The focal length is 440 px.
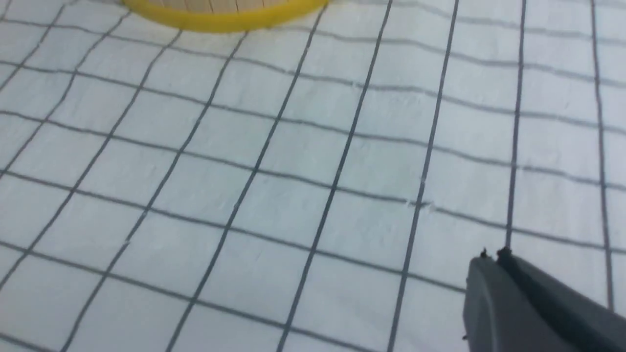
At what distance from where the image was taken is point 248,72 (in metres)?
0.31

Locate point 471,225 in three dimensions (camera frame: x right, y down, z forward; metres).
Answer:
(0.079, 0.022, 0.235)

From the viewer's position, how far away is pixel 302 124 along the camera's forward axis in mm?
279

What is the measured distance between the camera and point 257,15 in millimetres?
325

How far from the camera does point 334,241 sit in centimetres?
23.4

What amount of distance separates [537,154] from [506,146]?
0.057ft

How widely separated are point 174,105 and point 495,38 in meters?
0.23

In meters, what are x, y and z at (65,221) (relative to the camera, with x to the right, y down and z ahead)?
(-0.143, 0.021, 0.249)

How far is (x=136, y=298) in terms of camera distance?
0.728 ft

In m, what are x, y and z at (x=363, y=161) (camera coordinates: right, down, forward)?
(0.024, -0.014, 0.262)

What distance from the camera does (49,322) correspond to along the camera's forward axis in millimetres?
217

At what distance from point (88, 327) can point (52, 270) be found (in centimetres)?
4.1

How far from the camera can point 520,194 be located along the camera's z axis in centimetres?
24.4

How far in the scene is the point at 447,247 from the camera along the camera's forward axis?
0.23 meters

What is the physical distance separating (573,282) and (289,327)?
0.14m

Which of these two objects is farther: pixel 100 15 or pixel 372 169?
pixel 100 15

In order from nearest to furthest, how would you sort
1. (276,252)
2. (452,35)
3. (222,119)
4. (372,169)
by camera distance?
(276,252), (372,169), (222,119), (452,35)

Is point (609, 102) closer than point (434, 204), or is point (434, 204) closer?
point (434, 204)

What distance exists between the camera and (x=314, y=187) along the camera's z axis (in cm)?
25.3

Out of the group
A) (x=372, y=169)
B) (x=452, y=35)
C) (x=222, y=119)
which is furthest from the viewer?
(x=452, y=35)

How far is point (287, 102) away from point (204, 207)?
89 millimetres

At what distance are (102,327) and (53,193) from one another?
9.3 cm
